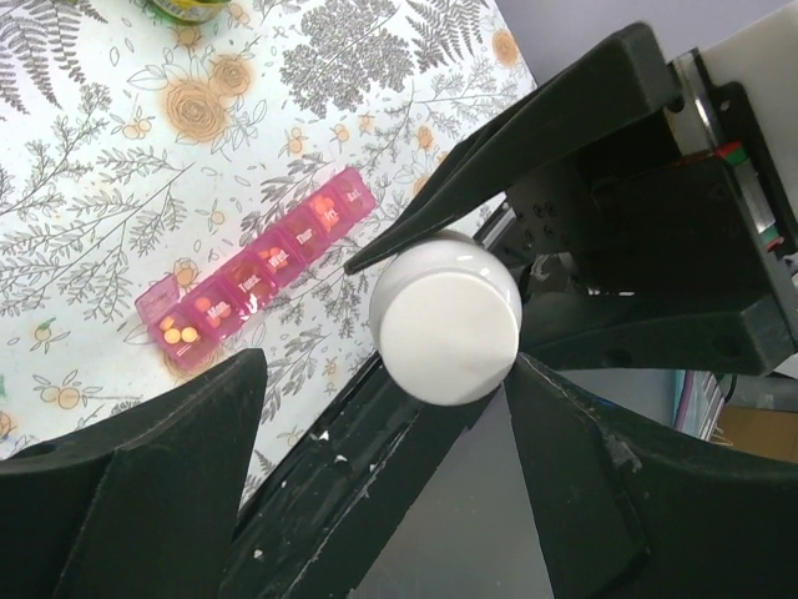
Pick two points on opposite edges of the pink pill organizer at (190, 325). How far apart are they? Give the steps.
Physical size: about 19.7 cm
Edges: (155, 341), (357, 173)
Apparent size = sqrt((357 - 155)^2 + (341 - 173)^2) = 263 px
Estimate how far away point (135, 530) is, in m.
0.07
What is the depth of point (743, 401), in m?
2.16
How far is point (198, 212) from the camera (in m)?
0.35
